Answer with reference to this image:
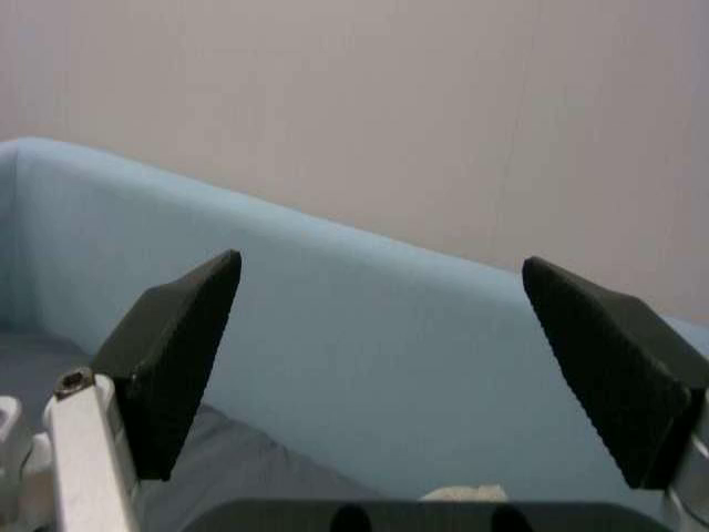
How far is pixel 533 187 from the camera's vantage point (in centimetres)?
43.2

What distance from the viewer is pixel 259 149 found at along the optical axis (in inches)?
20.59

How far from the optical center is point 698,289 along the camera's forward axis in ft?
1.304

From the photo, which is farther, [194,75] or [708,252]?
[194,75]

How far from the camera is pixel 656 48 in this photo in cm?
38.9

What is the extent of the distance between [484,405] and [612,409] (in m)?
0.291

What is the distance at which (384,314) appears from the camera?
0.380m

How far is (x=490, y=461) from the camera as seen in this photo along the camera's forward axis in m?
0.370

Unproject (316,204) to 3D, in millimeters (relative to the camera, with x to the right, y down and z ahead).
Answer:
(-50, -67, 507)

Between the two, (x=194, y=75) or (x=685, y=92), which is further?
(x=194, y=75)

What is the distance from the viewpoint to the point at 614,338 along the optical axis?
3.39 inches

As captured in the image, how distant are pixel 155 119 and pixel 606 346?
0.636 meters

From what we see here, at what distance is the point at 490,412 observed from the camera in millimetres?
359

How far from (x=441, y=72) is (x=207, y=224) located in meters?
0.322

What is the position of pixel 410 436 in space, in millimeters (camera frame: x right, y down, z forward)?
(64, 137, 391)

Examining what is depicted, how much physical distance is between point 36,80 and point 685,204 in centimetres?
95.4

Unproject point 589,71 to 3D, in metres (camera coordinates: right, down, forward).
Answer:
(0.272, -0.168, 0.407)

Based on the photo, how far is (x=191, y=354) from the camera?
0.090 m

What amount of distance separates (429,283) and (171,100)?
0.455m

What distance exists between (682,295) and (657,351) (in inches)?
17.57
